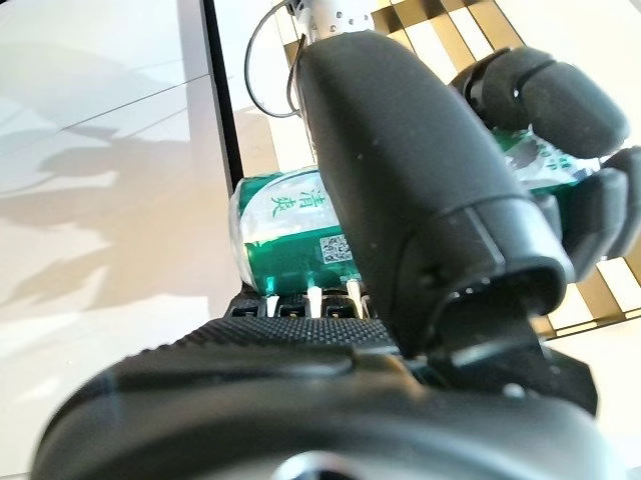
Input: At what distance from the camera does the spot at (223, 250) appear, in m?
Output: Approximately 0.312 metres
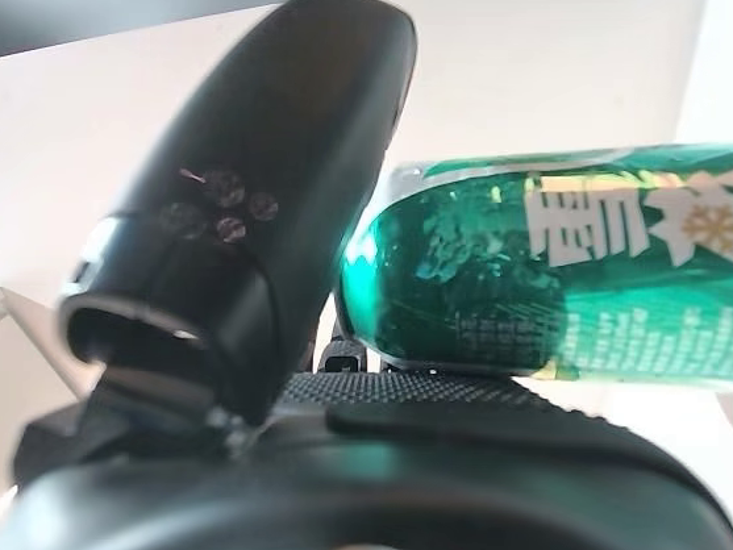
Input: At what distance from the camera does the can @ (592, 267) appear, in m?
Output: Approximately 0.089 metres
